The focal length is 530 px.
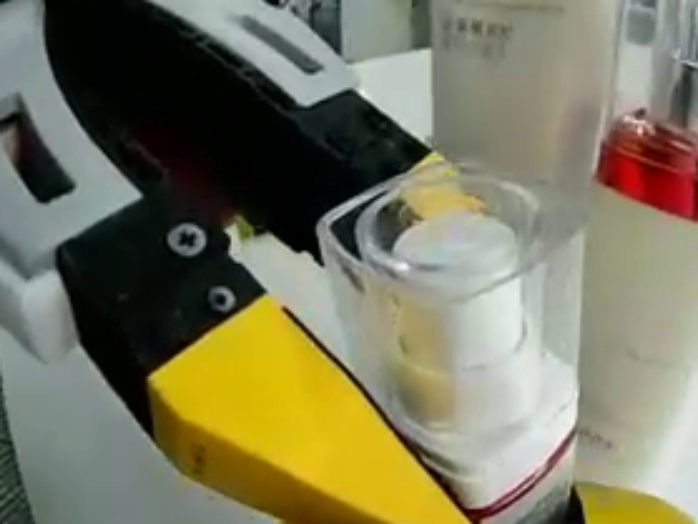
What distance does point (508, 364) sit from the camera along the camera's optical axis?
0.069m

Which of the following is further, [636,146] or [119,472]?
[119,472]

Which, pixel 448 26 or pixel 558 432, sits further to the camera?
pixel 448 26

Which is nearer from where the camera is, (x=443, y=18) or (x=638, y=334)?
(x=638, y=334)

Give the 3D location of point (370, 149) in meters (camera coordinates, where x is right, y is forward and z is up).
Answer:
(0.004, 0.099, 0.021)

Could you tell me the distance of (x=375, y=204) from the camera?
85mm

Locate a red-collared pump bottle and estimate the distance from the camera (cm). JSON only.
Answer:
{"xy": [684, 244], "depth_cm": 8.2}

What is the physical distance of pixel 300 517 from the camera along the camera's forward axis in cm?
6.8

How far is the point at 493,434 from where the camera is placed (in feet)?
0.239

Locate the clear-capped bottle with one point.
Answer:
[450, 344]

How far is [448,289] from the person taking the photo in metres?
0.064

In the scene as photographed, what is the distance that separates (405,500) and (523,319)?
0.029 meters

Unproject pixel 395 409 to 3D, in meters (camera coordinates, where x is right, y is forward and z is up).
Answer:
(0.006, 0.076, -0.022)

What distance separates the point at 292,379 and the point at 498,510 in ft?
0.138

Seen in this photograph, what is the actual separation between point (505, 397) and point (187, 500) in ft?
0.501

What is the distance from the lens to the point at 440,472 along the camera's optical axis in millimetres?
74

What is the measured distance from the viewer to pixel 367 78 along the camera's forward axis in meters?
0.661

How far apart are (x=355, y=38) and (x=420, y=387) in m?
3.894

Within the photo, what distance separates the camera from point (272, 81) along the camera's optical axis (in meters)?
0.101
